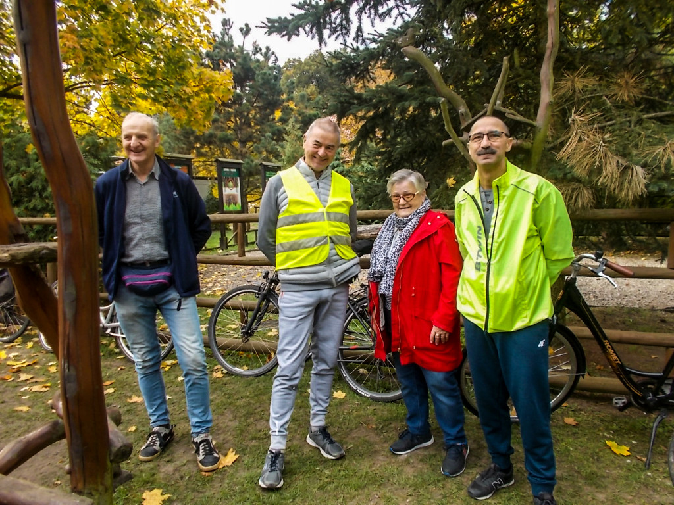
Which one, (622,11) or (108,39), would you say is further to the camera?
(108,39)

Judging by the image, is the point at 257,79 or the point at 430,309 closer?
the point at 430,309

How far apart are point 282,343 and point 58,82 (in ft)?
5.55

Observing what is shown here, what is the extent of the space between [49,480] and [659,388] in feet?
12.3

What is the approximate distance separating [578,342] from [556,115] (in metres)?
2.12

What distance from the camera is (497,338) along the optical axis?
2186 mm

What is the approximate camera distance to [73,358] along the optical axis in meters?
1.76

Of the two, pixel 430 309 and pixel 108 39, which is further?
pixel 108 39

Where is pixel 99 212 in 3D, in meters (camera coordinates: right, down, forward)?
(-1.42, -0.24, 2.68)

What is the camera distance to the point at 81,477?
184cm

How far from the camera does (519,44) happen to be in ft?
15.6

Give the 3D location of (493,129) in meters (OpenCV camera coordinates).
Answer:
(0.74, -0.58, 2.11)

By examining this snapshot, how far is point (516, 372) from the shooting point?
2143 millimetres

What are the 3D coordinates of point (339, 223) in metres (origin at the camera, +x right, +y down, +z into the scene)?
(0.02, -0.17, 2.72)

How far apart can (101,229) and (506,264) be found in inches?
91.8

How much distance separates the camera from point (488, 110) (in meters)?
3.24

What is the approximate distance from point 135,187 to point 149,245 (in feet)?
1.17

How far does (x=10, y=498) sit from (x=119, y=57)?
686cm

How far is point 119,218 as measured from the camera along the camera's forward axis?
2604 mm

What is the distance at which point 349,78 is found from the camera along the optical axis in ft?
18.9

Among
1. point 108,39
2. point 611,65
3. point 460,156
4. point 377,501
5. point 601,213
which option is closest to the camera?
point 377,501

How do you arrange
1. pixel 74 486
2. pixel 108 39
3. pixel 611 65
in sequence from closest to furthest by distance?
pixel 74 486, pixel 611 65, pixel 108 39

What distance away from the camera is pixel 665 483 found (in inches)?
97.5
